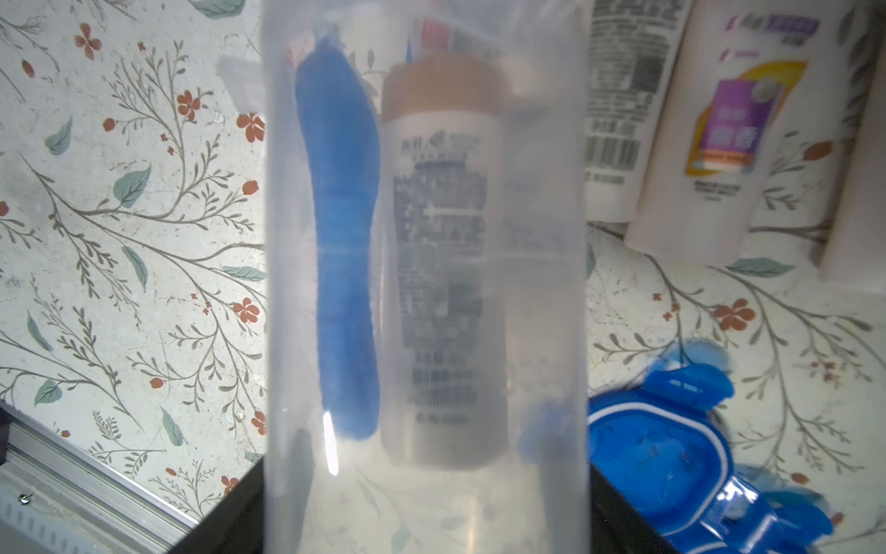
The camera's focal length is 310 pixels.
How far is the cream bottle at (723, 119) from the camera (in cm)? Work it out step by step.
True span ≈ 3.8 cm
Edge pixels: (668, 99), (779, 140)
Span in the image = sqrt((779 - 668)^2 + (140 - 99)^2) = 118 px
Depth = focal length * true span / span in the image = 310 * 3.8 / 118 = 10.0 cm
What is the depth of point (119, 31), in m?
0.153
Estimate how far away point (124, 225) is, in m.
0.180
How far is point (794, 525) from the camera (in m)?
0.163
